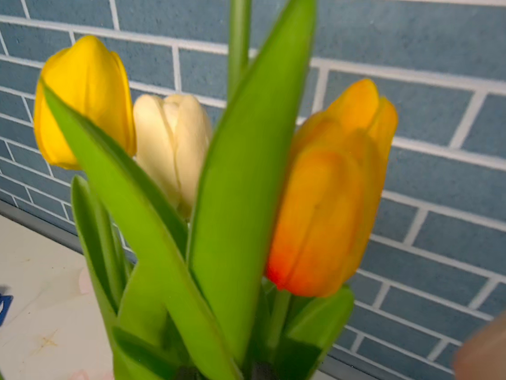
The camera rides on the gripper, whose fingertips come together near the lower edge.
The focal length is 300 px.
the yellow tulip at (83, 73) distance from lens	0.101 m
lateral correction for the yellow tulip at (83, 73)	left
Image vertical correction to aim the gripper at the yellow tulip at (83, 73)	up
